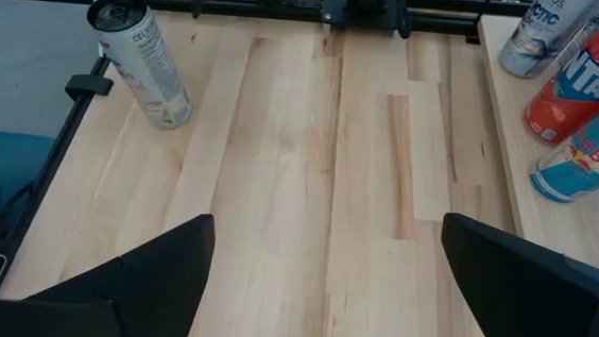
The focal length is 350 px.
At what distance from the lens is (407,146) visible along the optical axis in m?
0.434

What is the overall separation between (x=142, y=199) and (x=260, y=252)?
0.152 m

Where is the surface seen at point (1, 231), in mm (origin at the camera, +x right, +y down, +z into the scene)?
(-313, 66, 359)

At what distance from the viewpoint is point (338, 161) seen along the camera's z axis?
0.424 metres

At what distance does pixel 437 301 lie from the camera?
35.0 centimetres

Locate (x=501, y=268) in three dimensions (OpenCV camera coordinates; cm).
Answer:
(4.7, 2.3, 7.9)

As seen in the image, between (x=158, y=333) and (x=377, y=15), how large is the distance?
527 mm

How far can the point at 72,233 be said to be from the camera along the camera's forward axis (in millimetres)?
379

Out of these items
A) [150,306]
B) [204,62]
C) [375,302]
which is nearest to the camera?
[150,306]

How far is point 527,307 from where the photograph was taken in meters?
0.072

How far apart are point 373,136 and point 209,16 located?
1.067 ft

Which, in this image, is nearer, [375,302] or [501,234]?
[501,234]

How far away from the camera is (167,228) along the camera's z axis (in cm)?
38.3

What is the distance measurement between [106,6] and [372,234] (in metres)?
0.352

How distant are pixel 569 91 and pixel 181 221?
0.419m

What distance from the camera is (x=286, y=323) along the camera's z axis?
1.115 feet

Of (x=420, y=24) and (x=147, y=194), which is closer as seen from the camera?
(x=147, y=194)

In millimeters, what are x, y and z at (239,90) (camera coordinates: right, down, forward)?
(-82, -107, 472)

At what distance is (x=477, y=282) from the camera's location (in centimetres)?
8.8

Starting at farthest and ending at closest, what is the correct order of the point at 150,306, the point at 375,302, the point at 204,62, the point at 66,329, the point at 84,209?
1. the point at 204,62
2. the point at 84,209
3. the point at 375,302
4. the point at 150,306
5. the point at 66,329

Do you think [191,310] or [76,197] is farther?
[76,197]

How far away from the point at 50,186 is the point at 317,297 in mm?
335

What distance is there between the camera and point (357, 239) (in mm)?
378
